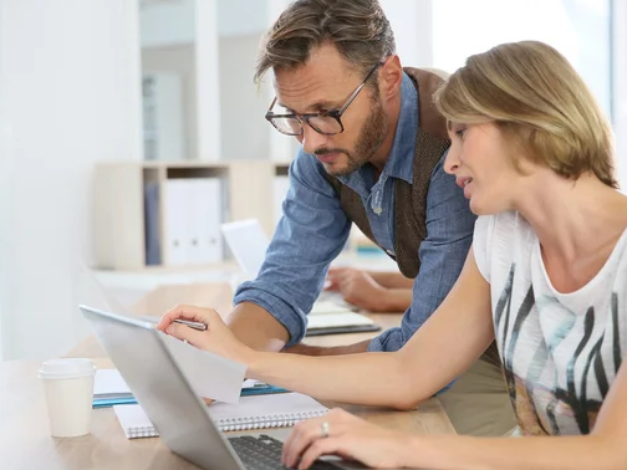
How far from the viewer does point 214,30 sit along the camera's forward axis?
13.2 feet

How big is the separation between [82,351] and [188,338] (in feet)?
1.58

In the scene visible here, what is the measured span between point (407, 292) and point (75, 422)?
3.80ft

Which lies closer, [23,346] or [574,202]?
[574,202]

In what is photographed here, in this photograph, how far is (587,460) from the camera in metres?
1.01

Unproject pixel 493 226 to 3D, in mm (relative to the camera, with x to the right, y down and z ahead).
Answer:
(267, -12, 1363)

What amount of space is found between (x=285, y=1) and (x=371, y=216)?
2555mm

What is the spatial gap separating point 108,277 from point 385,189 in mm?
2147

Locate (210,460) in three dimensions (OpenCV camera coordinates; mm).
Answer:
(-111, 245, 995)

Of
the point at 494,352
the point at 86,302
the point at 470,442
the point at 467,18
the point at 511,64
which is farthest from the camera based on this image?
the point at 467,18

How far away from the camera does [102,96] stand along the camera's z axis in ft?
12.9

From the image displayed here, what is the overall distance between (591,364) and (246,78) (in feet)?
10.4

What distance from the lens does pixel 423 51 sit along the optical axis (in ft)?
13.7

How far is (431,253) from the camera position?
1517 mm

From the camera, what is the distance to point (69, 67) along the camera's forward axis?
152 inches

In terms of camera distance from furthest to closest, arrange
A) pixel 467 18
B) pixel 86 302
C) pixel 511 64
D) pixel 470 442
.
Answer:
1. pixel 467 18
2. pixel 86 302
3. pixel 511 64
4. pixel 470 442

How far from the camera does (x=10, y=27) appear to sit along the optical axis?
375 centimetres

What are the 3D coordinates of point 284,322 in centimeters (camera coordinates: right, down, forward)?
(-6, 17, 174)

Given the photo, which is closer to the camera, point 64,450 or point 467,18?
point 64,450

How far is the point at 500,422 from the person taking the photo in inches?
75.5

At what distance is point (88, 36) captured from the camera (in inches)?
153

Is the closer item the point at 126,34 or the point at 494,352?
the point at 494,352

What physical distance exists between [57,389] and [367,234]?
0.86m
